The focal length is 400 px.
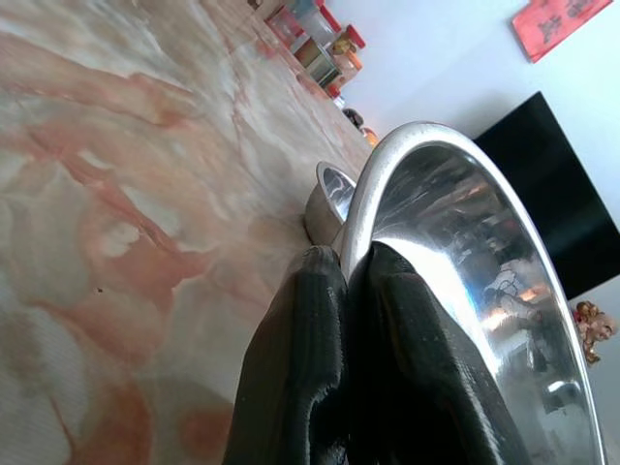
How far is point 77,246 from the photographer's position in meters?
0.157

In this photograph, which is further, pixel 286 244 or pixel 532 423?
pixel 286 244

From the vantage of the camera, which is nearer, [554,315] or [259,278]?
[554,315]

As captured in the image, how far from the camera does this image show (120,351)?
14.4 centimetres

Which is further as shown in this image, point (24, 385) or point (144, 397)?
point (144, 397)

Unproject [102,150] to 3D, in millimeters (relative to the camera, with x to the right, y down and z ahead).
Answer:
(-107, -43, 197)

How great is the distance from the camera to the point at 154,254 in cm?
18.6

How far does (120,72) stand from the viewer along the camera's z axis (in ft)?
0.821

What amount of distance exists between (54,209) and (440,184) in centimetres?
15.8

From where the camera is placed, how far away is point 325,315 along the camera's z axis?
0.065 m

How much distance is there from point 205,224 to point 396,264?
0.548 feet

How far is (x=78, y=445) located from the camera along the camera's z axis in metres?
0.117

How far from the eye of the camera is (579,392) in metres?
0.182

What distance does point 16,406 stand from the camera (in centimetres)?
11.2

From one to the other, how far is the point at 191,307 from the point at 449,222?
128 mm

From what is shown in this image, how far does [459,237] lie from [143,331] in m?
0.148

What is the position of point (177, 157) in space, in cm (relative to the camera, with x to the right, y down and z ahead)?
(-8.5, -4.9, 24.6)

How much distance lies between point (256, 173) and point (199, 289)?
148mm

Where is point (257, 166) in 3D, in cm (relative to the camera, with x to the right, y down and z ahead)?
(-4.7, -5.8, 33.1)

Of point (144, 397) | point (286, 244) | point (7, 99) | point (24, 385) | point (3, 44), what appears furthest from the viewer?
point (286, 244)

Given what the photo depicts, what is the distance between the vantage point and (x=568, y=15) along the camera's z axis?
1.417 meters

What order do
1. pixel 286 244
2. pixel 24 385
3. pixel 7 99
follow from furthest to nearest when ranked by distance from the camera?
1. pixel 286 244
2. pixel 7 99
3. pixel 24 385

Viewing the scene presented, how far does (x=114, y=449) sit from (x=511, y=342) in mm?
180
